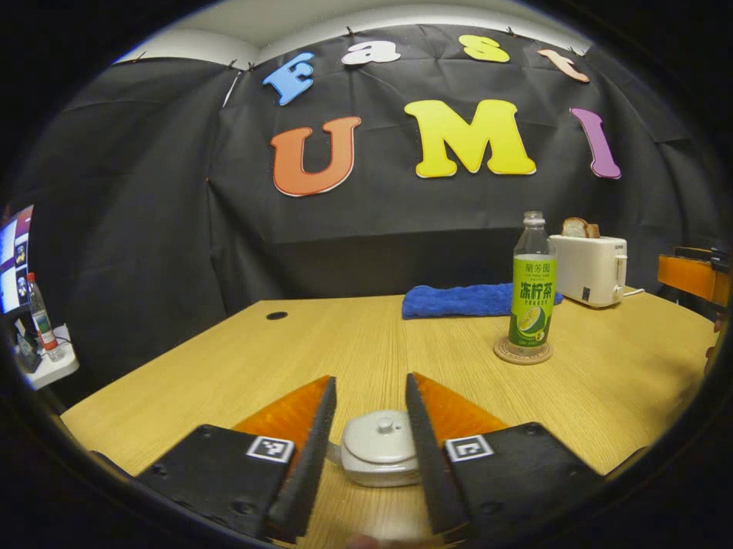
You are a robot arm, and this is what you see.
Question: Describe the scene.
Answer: A two-jaw gripper with orange and black parts reaches over a light wooden table, with a pale, lidded object between its jaws. On the table are a bottle with a green label, a blue cloth and a white toaster with bread in it. Colorful letters hang on a black cloth backdrop behind the table.

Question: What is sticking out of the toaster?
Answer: Slices of bread are sticking out of the top of the toaster.

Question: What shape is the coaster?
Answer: The coaster is round.

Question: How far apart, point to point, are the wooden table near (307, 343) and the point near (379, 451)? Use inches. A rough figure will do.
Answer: About 13 inches apart.

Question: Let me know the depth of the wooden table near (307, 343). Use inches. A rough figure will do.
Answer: I'd estimate 15 inches.

